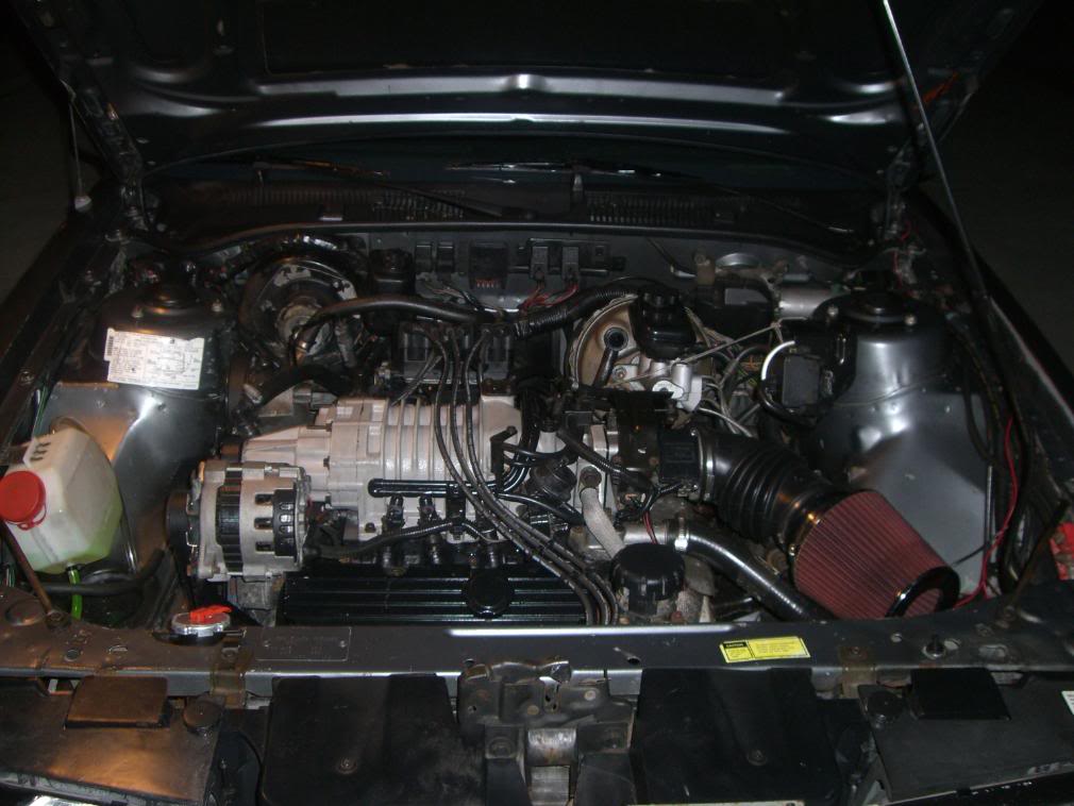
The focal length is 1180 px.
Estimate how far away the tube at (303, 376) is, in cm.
163.0
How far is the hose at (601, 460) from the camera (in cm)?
149.0
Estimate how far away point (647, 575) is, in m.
1.36
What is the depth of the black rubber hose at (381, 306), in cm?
169.0
